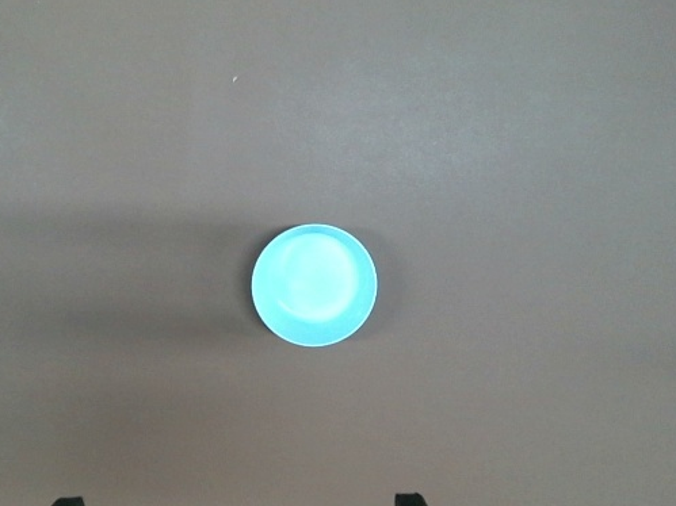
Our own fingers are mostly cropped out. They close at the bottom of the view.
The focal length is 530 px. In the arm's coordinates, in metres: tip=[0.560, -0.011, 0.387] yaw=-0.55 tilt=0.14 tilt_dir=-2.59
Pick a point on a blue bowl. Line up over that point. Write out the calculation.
Blue bowl: at (313, 278)
Where the gripper would land: (285, 279)
Offset right in the image: about 0.028 m
Offset up in the image: about 0.002 m
Image right, in the arm's axes = (cos(yaw), sin(yaw)) = (cos(-0.55), sin(-0.55)) = (0.853, -0.523)
Image up, in the arm's axes = (-sin(yaw), cos(yaw)) = (0.523, 0.853)
Move = offset right * image right + offset up * image up = 0.028 * (0.853, -0.523) + 0.002 * (0.523, 0.853) = (0.025, -0.013) m
Target = tip + move = (0.560, -0.011) + (0.025, -0.013) = (0.585, -0.024) m
Length of the move = sqrt(0.025^2 + (-0.013)^2) = 0.028 m
Lined up before the move (within 0.02 m)? 0.028 >= 0.02, so no
